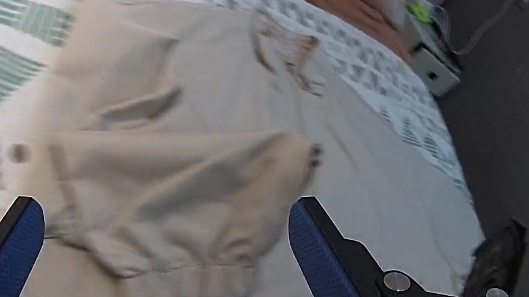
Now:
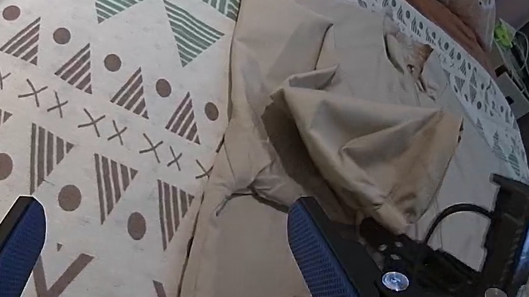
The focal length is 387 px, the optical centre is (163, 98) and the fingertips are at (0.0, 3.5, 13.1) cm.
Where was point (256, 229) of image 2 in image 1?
[58, 273]
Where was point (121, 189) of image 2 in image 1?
out of view
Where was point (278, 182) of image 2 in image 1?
[75, 226]
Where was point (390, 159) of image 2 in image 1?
[219, 197]
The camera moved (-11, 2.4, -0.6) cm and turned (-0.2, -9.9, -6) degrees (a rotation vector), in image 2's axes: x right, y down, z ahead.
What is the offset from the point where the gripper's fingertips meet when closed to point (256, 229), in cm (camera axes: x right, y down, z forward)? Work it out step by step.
Match in image 1: (58, 273)
Lens distortion: too large to triangulate
Depth by eye ≈ 26.7 cm
Right of the camera ≈ 6.9 cm
Down from the camera ≈ 9.6 cm
Offset = (right, down, depth) − fingertips = (6.9, 9.6, 26.7) − (0.0, 3.5, 13.1) = (6.9, 6.1, 13.6) cm
Is that point where the fingertips would close? no
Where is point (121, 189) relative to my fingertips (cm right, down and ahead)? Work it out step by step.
Match in image 1: out of view, so can't triangulate
Depth by eye ≈ 24.1 cm
Right of the camera ≈ -2.7 cm
Down from the camera ≈ 5.8 cm
Offset = (right, down, depth) − fingertips = (-2.7, 5.8, 24.1) − (0.0, 3.5, 13.1) = (-2.7, 2.3, 11.0) cm
Is that point where the fingertips would close? no
